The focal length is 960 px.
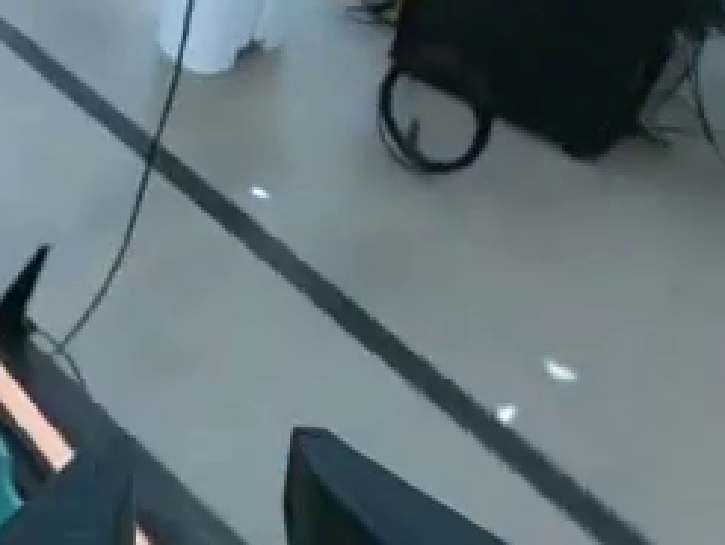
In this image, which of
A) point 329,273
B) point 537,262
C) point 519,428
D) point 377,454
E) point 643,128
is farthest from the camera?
point 643,128

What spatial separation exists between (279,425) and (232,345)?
19.3cm

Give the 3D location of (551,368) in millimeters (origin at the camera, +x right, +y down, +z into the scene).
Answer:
(338, 182, 1923)

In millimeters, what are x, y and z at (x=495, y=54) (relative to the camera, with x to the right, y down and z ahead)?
(295, -513, 2421)

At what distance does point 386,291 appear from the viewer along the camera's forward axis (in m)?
1.97

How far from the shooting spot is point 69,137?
2.12m

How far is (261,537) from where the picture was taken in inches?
58.10

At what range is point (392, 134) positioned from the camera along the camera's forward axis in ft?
7.60

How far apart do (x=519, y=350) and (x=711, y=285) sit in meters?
0.54

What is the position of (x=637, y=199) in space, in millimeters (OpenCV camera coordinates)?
(609, -165, 2428)

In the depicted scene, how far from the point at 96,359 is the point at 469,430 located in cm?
66.4

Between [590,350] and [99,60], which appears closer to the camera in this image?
[590,350]

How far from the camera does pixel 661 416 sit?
1902 mm

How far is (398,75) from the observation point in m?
2.45

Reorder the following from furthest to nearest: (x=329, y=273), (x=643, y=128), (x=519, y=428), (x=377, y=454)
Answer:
(x=643, y=128) > (x=329, y=273) > (x=519, y=428) > (x=377, y=454)

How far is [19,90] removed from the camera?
2.21m

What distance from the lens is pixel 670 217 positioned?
2.41 m

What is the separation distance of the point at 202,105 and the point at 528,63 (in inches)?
30.19

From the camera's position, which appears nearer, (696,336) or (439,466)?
(439,466)

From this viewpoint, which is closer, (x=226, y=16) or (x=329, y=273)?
(x=329, y=273)

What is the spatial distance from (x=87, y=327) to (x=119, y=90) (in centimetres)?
81.6

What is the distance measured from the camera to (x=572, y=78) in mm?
2400

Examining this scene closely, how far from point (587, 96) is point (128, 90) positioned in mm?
1075
